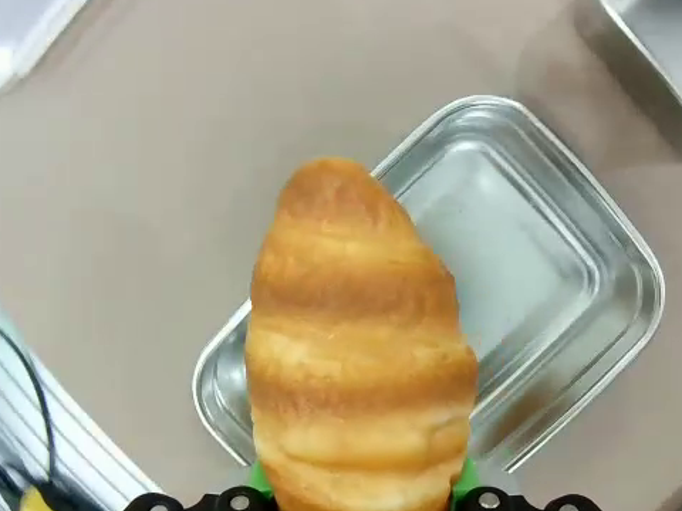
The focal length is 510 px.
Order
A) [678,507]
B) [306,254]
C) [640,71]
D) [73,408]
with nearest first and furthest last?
[306,254], [640,71], [678,507], [73,408]

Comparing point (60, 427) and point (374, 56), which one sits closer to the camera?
point (374, 56)

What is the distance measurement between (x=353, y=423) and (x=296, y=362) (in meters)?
0.02

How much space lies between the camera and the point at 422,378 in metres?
0.10

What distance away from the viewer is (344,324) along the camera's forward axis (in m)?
0.10

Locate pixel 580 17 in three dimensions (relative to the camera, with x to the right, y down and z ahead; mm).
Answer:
(119, -123, 222)

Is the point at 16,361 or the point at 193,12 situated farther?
the point at 16,361

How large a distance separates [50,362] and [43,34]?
200mm

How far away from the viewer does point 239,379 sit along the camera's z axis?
22.4 cm

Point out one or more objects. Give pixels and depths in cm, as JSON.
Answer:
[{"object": "open steel container", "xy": [536, 240], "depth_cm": 23.5}, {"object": "bread", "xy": [358, 364], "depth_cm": 9.6}]

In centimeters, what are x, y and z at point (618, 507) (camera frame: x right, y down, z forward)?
(16.3, 14.8, 24.7)

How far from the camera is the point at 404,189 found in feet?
0.78

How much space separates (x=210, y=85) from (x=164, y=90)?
0.03 m

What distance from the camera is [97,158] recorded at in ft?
0.85

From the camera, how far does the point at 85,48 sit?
25.4 centimetres

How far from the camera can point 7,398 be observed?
0.45 meters

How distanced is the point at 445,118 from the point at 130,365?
0.21 metres

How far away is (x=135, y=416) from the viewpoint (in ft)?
0.90
